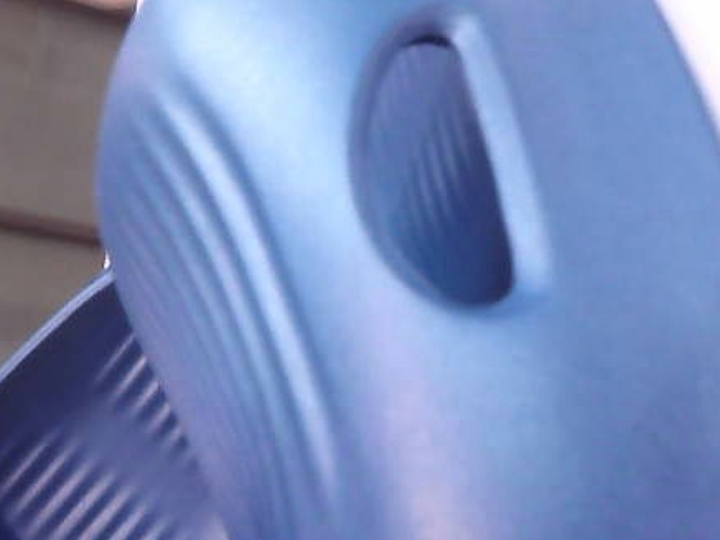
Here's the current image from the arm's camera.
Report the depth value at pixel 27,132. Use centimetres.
259.6 cm.
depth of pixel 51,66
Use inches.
106.5 in.
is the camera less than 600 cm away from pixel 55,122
Yes.
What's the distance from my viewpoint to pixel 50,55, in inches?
106.7 in.
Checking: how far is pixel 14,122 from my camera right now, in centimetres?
258.0 cm.
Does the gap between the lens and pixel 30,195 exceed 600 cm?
No.
